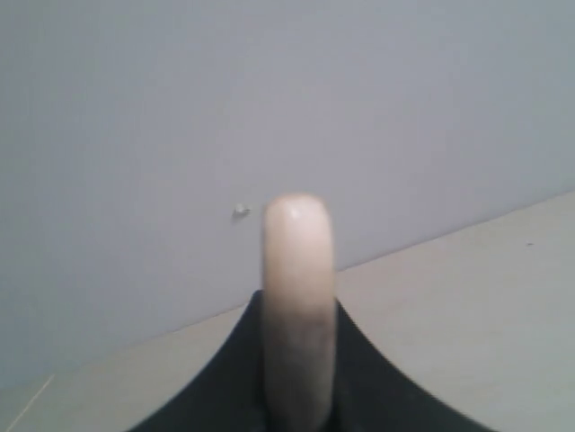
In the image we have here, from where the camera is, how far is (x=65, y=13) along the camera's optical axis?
0.462 m

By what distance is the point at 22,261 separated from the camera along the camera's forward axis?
2.190ft

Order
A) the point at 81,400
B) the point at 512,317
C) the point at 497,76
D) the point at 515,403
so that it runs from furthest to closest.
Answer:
the point at 81,400
the point at 497,76
the point at 512,317
the point at 515,403

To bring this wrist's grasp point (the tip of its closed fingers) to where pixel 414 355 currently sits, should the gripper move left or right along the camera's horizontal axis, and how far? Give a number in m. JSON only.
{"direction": "right", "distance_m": 0.105}

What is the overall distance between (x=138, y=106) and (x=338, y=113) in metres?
0.224

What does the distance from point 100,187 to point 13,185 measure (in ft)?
0.433

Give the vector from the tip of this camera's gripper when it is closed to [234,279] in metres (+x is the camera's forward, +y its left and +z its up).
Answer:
(0.468, 0.069, -0.073)

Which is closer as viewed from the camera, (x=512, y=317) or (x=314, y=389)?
(x=314, y=389)

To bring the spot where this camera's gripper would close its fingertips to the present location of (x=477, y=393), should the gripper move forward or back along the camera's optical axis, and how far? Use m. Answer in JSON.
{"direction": "forward", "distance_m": 0.189}

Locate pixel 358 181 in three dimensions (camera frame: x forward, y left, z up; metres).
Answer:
(0.479, -0.078, 0.019)

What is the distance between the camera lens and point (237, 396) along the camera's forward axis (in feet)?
0.238

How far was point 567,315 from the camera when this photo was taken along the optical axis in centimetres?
32.1

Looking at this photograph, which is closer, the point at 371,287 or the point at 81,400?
the point at 371,287

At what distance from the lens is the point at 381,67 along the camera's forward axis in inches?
16.36

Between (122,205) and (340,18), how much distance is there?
354 millimetres

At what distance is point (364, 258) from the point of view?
0.526 meters

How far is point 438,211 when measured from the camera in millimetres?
474

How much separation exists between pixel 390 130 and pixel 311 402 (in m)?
0.398

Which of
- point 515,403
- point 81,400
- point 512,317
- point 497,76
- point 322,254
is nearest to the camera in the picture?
point 322,254

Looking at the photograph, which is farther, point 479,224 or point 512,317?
point 479,224

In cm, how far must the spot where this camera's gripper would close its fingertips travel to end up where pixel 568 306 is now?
29.4

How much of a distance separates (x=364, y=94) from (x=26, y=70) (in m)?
0.382

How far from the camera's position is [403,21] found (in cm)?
39.1

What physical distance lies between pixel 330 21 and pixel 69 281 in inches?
20.76

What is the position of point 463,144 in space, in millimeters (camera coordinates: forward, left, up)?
(434, -173, 53)

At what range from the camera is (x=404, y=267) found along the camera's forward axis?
0.476m

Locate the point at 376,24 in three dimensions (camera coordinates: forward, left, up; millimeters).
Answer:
(398, -81, 156)
